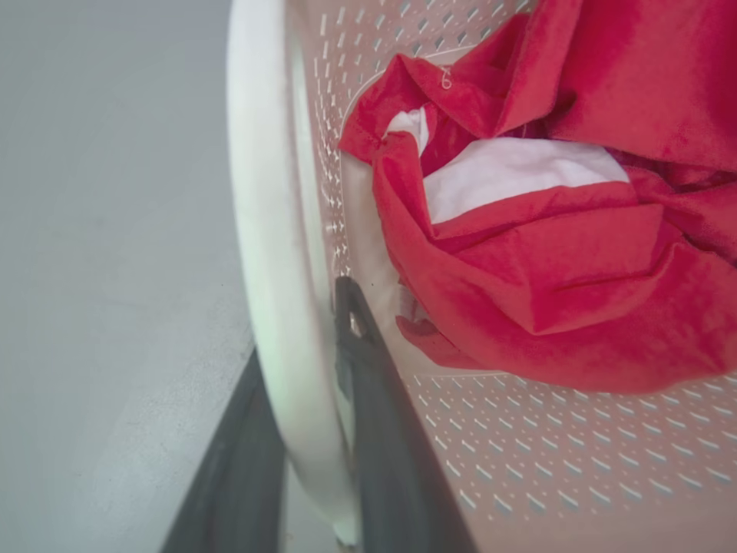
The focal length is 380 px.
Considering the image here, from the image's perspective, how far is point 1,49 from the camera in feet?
0.998

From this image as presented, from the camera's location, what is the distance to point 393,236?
209 mm

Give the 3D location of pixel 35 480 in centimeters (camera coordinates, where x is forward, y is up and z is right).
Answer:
(32.0, -19.6, -31.5)

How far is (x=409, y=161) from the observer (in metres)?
0.211

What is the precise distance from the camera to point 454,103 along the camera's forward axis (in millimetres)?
222

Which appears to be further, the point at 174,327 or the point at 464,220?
the point at 174,327

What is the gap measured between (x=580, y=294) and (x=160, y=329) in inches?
12.43

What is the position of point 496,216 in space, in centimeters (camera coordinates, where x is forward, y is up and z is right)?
(21.2, 3.3, 6.9)

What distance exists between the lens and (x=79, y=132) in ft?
1.028

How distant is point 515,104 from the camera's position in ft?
0.671

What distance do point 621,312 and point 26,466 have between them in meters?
0.500

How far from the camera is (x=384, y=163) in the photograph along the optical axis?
0.210 meters

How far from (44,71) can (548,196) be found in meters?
0.439

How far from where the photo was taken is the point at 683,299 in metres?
0.217

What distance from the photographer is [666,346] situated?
22.1 cm

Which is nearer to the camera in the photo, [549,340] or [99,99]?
[549,340]

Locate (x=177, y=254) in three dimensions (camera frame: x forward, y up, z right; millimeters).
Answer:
(322, 20, -172)

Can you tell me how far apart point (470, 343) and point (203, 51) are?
32.7cm

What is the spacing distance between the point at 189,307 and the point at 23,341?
17.4 cm

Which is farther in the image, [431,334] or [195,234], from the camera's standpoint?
[195,234]

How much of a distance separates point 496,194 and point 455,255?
0.136 ft
